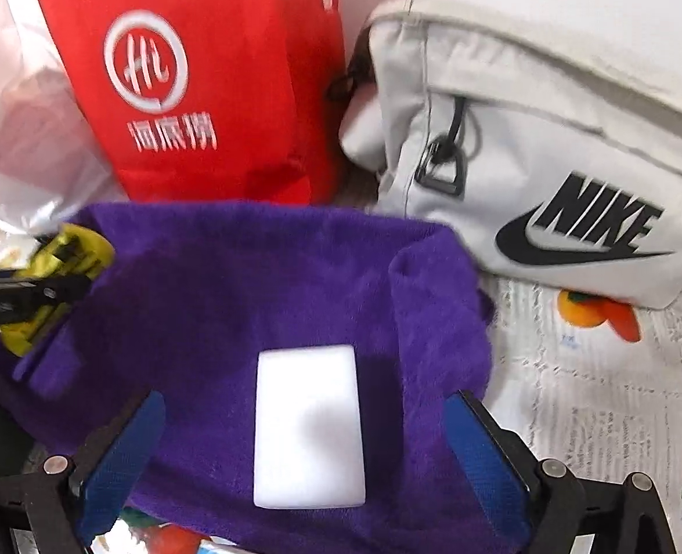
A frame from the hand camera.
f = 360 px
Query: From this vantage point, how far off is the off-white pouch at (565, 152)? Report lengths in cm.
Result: Approximately 17.1 cm
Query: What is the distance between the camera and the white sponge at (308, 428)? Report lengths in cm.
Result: Approximately 15.3 cm
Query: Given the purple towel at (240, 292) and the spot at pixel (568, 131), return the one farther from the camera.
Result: The purple towel at (240, 292)
